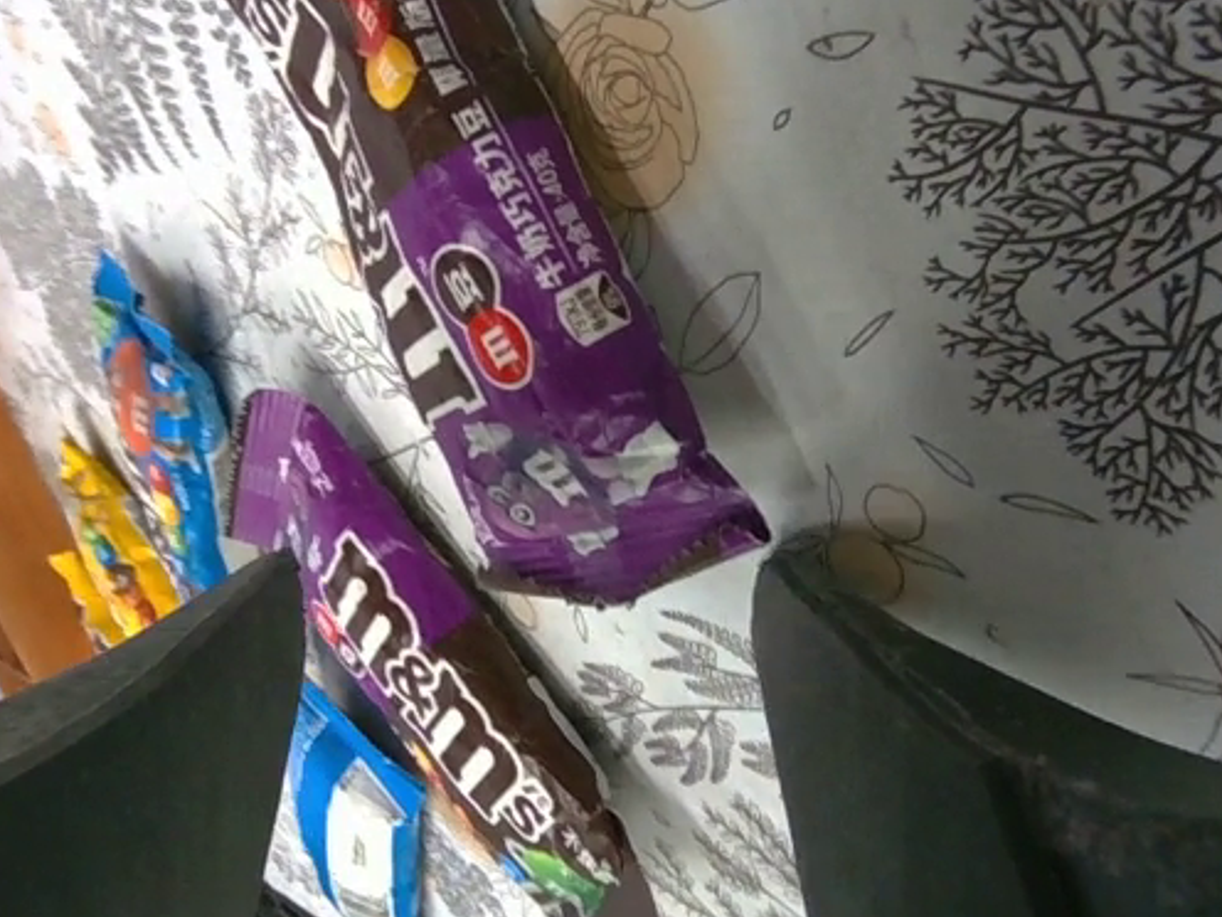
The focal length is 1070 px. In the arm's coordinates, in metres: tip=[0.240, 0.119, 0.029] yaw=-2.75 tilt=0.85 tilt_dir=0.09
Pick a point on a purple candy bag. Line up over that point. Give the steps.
Purple candy bag: at (607, 506)
Spot straight below the gripper: (570, 543)
Error right in the image ≈ 0.006 m
Error up in the image ≈ 0.011 m
Image right, in the arm's axes = (cos(yaw), sin(yaw)) = (cos(-2.75), sin(-2.75)) = (-0.924, -0.382)
Image up, in the arm's axes = (-sin(yaw), cos(yaw)) = (0.382, -0.924)
Move = error right × image right + error up × image up = 0.006 × (-0.924, -0.382) + 0.011 × (0.382, -0.924) = (-0.001, -0.012) m
Goal = tip + move = (0.240, 0.119) + (-0.001, -0.012) = (0.239, 0.107) m
Distance to move = √((-0.001)² + (-0.012)²) = 0.012 m
Already lined up (within 0.02 m)? 0.012 < 0.02, so yes
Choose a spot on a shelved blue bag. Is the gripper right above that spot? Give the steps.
Shelved blue bag: at (353, 794)
Spot straight below the gripper: (570, 543)
Error right in the image ≈ -0.086 m
Error up in the image ≈ -0.153 m
Image right, in the arm's axes = (cos(yaw), sin(yaw)) = (cos(-2.75), sin(-2.75)) = (-0.924, -0.382)
Image up, in the arm's axes = (-sin(yaw), cos(yaw)) = (0.382, -0.924)
Move = error right × image right + error up × image up = -0.086 × (-0.924, -0.382) + (-0.153) × (0.382, -0.924) = (0.021, 0.174) m
Goal = tip + move = (0.240, 0.119) + (0.021, 0.174) = (0.261, 0.293) m
Distance to move = √(0.021² + 0.174²) = 0.175 m
Lined up (within 0.02 m)? 0.175 ≥ 0.02, so no
